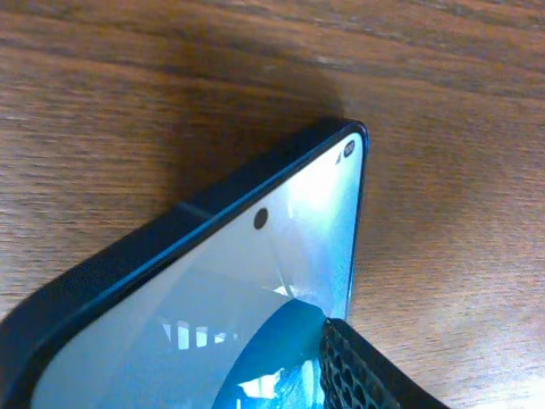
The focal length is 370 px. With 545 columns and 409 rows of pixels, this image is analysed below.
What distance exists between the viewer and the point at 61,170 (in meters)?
0.07

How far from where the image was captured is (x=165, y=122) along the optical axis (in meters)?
0.07

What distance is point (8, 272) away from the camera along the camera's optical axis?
77 millimetres

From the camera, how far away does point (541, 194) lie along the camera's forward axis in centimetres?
12.4

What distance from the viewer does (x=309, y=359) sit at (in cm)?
10.2

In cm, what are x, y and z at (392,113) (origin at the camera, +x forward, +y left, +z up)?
(9.0, -2.8, 2.2)

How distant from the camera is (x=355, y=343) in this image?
8.0 cm

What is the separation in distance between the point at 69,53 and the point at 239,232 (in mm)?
44

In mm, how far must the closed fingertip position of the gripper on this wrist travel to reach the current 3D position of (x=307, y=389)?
30

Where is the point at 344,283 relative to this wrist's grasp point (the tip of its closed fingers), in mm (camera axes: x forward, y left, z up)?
(3, -27, 13)

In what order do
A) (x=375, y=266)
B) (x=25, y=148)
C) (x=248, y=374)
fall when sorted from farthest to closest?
(x=375, y=266), (x=248, y=374), (x=25, y=148)

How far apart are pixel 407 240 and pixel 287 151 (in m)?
0.06

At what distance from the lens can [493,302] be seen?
0.15 metres

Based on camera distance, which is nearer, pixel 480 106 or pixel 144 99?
pixel 144 99

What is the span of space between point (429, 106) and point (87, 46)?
0.08 meters

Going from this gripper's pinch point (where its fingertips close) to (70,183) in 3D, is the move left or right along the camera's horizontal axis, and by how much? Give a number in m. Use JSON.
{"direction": "left", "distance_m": 0.033}

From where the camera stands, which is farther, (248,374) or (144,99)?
(248,374)

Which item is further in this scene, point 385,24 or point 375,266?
point 375,266

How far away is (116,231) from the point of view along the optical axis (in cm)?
8.1

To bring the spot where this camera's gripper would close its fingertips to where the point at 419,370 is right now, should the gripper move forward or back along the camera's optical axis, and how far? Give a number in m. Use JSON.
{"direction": "forward", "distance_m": 0.062}

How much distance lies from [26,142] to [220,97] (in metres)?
0.04

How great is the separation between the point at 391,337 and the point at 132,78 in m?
0.12

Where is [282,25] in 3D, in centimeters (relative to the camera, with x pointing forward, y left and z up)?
(7.1, -0.2, 3.4)

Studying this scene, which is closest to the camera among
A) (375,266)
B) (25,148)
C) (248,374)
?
(25,148)

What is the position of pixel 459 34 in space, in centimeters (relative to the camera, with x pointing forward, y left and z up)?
(8.5, -4.2, 3.8)

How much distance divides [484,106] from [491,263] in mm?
62

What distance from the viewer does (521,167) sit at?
11.4 centimetres
